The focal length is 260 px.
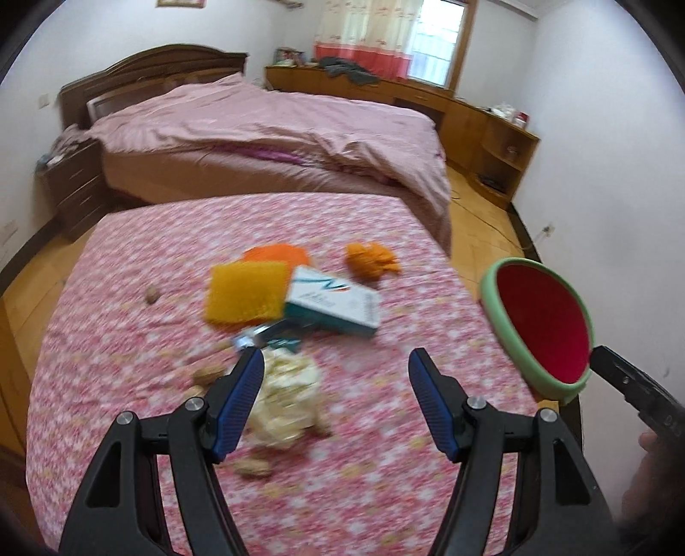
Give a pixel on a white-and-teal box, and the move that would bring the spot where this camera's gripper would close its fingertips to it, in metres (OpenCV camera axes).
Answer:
[332, 306], offset (-0.006, -0.014, 0.102)

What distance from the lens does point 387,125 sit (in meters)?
1.198

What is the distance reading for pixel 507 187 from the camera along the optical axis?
82.98 inches

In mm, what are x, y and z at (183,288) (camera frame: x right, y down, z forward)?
(-173, 6, 256)

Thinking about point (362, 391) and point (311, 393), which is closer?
point (311, 393)

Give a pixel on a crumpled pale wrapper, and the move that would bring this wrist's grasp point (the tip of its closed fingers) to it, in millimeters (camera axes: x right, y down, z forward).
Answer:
(285, 402), offset (-34, 41, 21)

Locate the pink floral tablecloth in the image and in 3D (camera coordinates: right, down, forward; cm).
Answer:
(364, 492), at (1.9, 15.6, 15.0)

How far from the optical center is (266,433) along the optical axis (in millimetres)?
150

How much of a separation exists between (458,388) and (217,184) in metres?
1.016

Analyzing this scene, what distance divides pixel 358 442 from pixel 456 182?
2643 millimetres

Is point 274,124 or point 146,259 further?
point 274,124

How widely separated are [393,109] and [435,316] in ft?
6.472

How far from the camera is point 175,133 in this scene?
87.9 cm

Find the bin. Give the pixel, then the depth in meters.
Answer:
(501, 317), 0.270 meters

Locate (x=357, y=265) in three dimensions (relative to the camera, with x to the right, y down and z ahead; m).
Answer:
(0.020, -0.019, 0.296)

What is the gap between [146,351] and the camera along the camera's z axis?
19.5 centimetres

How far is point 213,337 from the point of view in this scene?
0.222 meters

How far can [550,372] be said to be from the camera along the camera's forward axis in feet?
1.143

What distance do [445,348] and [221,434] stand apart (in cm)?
24.1

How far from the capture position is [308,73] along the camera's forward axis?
2.418 m

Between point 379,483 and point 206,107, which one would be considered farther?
point 206,107

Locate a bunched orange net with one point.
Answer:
(370,261)
